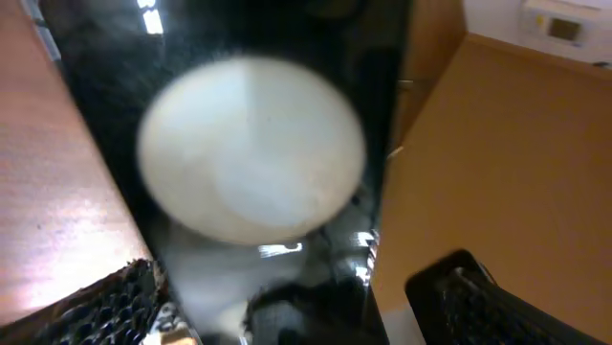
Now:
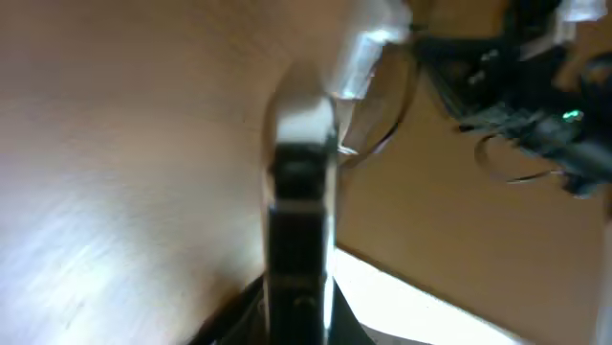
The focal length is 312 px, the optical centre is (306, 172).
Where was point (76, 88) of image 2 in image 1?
[53, 94]
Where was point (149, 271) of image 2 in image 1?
[98, 223]
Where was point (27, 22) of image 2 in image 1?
[26, 59]
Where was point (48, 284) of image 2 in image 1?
[18, 204]
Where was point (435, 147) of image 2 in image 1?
[439, 201]
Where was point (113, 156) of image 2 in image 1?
[75, 137]
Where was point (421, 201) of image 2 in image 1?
[415, 251]
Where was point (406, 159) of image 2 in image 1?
[410, 207]
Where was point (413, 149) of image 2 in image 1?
[418, 199]
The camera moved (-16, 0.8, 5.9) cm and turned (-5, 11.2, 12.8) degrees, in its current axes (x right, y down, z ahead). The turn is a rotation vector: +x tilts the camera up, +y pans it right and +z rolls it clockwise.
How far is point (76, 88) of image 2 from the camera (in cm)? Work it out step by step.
Same point in image 1: (53, 94)
Lens distortion: small
With the camera's turn undone = (53, 94) rotated by (5, -11.2, -12.8) degrees = (-95, 125)
Parallax in x = -95 − 76 = -171 px
Pixels from centre = -95 − 306 = -401 px
Depth = (focal length × move right − pixels from centre × move ahead) ÷ parallax = (312 × (-16) − (-401) × 5.9) ÷ (-171) = (-4992 − (-2365.9)) ÷ (-171) = -2626.1 ÷ (-171) = 15.4 cm
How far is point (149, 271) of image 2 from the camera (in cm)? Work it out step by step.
Same point in image 1: (98, 223)
Lens distortion: small
With the camera's turn undone = (98, 223) rotated by (5, -11.2, -12.8) degrees = (18, 260)
Parallax in x = 18 − 149 = -131 px
Pixels from centre = 18 − 306 = -288 px
Depth = (focal length × move right − pixels from centre × move ahead) ÷ parallax = (312 × (-16) − (-288) × 5.9) ÷ (-131) = (-4992 − (-1699.2)) ÷ (-131) = -3292.8 ÷ (-131) = 25.1 cm
